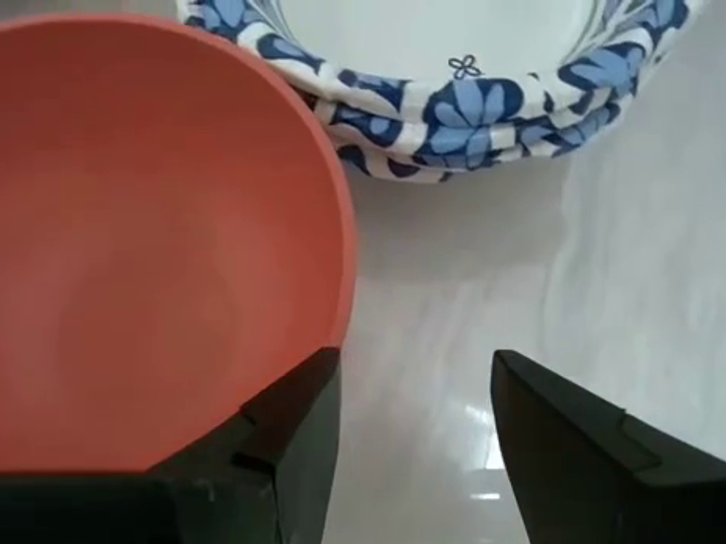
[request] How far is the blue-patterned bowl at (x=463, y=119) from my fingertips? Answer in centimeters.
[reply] roughly 7.9 centimeters
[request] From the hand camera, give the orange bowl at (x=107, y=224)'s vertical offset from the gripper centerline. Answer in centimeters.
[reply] That's 1.2 centimeters up, gripper frame.
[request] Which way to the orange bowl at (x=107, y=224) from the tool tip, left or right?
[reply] Left!
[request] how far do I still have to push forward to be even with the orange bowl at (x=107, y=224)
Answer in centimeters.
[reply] 8.2 centimeters or so.
